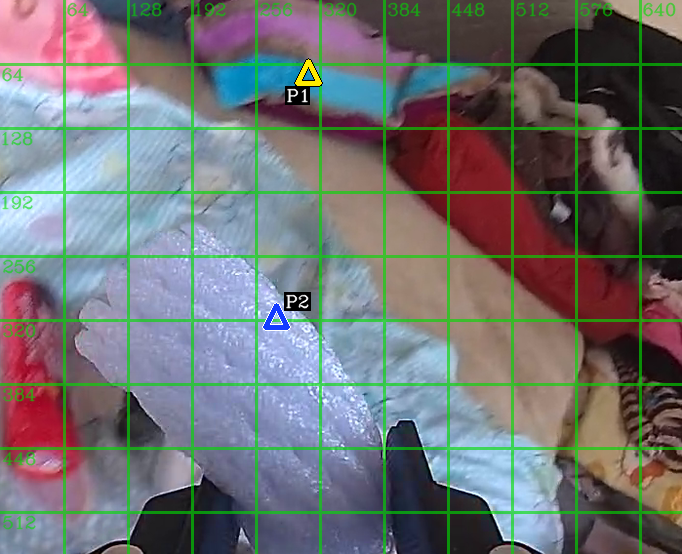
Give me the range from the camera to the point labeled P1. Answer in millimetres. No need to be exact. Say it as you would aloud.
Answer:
seven hundred forty-four millimetres
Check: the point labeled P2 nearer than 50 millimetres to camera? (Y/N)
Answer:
N
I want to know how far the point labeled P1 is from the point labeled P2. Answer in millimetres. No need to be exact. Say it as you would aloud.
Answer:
six hundred ninety-two millimetres
